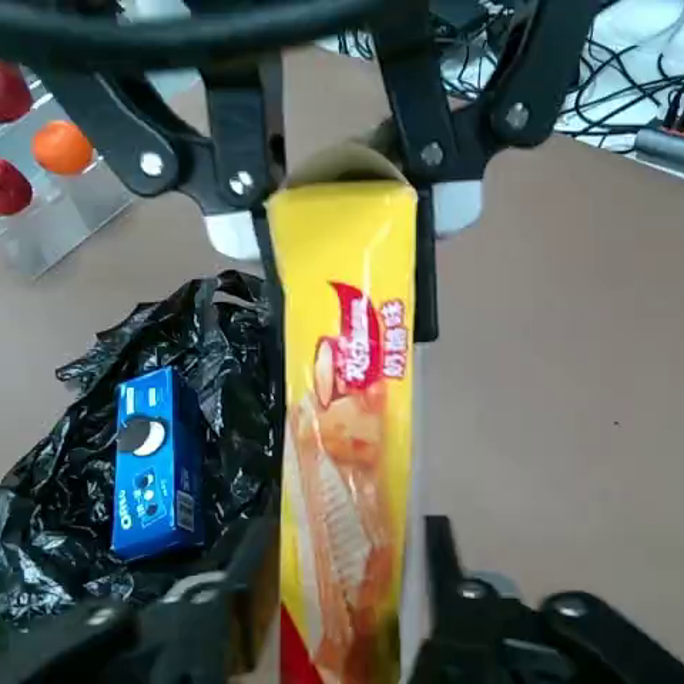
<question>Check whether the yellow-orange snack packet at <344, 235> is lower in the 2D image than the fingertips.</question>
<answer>no</answer>
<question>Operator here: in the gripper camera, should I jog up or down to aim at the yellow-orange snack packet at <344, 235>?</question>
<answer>up</answer>
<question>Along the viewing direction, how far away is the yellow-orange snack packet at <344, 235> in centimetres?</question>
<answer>around 10.7 cm</answer>
